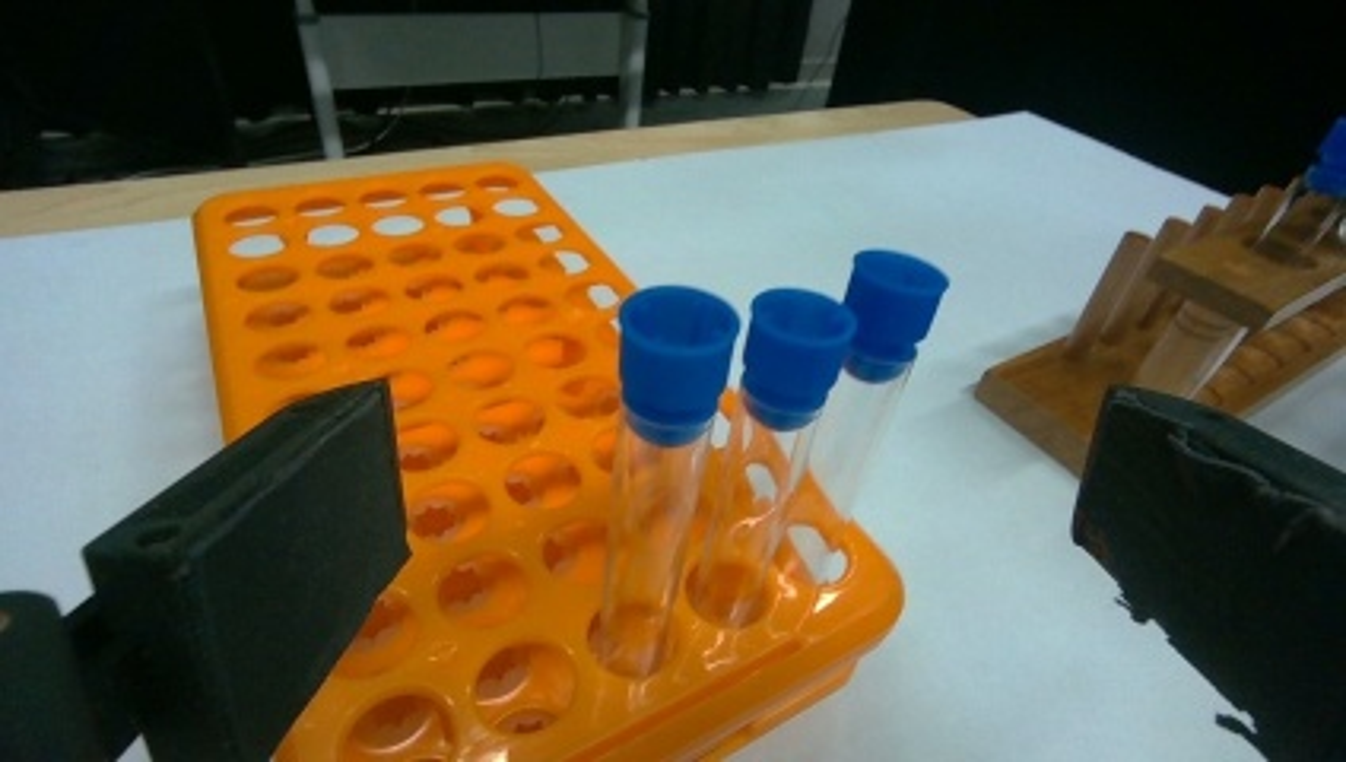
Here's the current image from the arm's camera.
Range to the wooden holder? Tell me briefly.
It's roughly 21 centimeters from the lens.
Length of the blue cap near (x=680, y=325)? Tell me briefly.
I make the blue cap near (x=680, y=325) about 2 centimeters.
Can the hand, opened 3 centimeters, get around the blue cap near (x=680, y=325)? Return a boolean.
True
